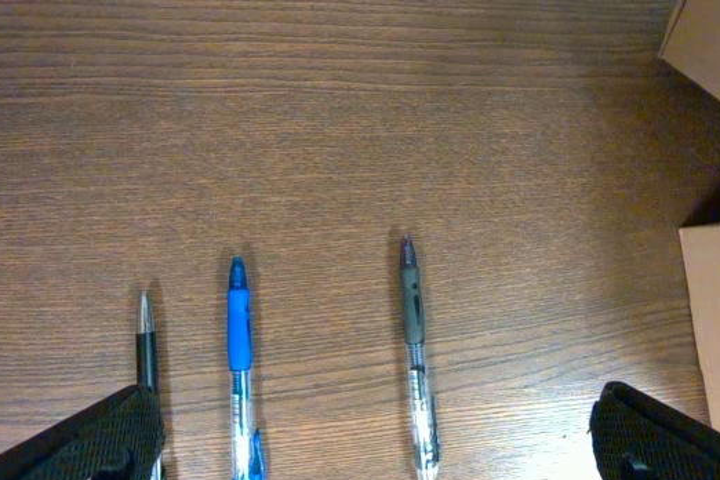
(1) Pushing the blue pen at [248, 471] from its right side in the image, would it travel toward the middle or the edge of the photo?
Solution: the edge
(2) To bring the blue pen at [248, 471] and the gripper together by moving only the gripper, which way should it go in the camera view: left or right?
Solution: left
